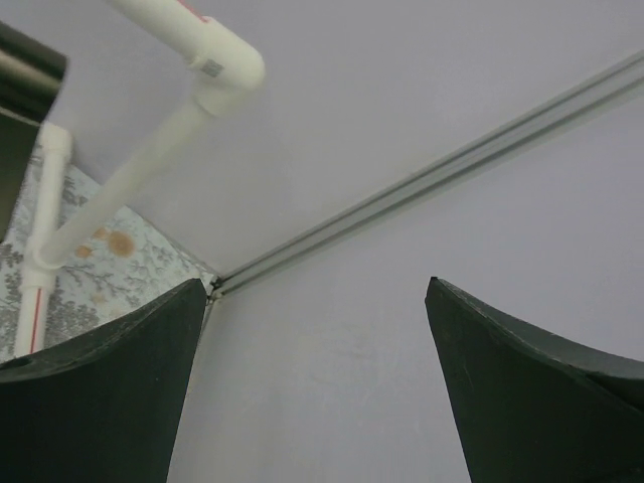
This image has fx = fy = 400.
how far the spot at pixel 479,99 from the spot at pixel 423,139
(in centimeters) 7.8 cm
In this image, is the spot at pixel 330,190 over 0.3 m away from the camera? Yes
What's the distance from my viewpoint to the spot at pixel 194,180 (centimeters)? 57.3 cm
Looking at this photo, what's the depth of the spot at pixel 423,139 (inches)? 19.5 in
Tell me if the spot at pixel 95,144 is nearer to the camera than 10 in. No
